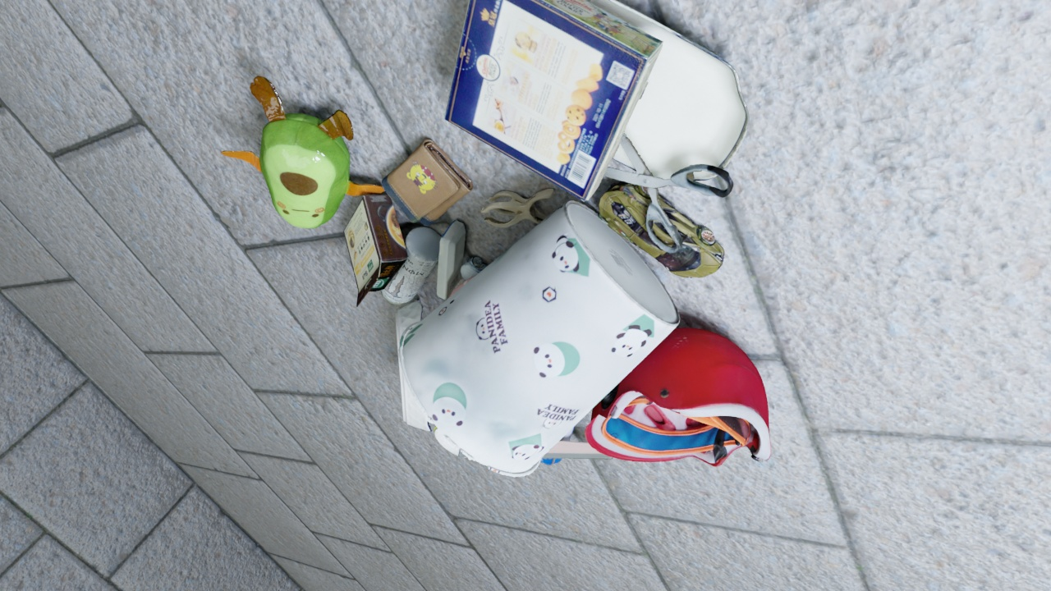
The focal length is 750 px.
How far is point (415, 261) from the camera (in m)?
1.086
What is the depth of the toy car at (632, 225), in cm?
85.4
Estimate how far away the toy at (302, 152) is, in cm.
104.2
